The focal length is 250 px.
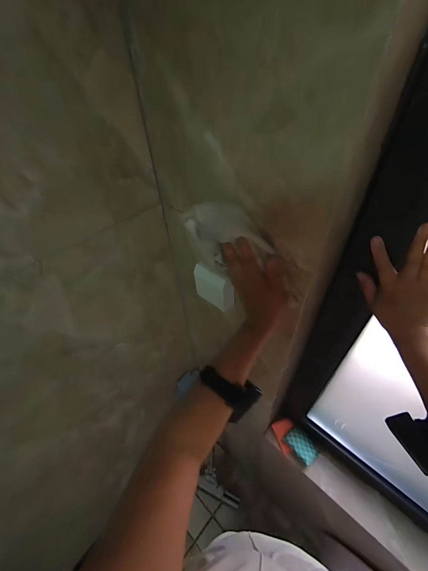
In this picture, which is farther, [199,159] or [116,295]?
[116,295]

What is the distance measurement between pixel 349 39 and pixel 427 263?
28.9 centimetres

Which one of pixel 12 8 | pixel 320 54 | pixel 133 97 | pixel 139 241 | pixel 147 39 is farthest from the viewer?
pixel 139 241

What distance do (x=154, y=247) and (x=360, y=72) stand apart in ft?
1.529

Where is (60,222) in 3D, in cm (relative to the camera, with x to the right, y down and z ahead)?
(-24.6, -10.1, 40.0)

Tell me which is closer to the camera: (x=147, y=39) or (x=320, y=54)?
(x=320, y=54)

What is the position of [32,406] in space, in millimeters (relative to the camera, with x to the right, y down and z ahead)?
(-388, 258, 531)

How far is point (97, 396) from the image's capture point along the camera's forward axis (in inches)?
26.10

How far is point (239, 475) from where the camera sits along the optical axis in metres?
1.440

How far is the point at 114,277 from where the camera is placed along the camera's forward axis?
547 mm

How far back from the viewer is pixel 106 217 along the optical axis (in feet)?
1.504

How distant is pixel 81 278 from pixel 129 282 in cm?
12.2

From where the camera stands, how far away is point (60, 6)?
0.296 m

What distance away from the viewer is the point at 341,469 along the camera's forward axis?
2.740 feet

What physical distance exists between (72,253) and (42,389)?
312 millimetres

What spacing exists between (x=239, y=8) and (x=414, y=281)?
0.393 m

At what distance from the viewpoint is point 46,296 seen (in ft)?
1.481

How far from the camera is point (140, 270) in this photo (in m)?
0.593

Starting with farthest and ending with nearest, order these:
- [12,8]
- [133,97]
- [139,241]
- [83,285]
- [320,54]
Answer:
[139,241]
[83,285]
[133,97]
[12,8]
[320,54]

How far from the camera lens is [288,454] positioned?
0.878m

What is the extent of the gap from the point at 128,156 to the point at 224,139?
7.48 inches

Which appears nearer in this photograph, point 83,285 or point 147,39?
point 147,39

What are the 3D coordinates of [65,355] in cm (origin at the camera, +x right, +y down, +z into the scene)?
(-32.1, 15.1, 54.0)
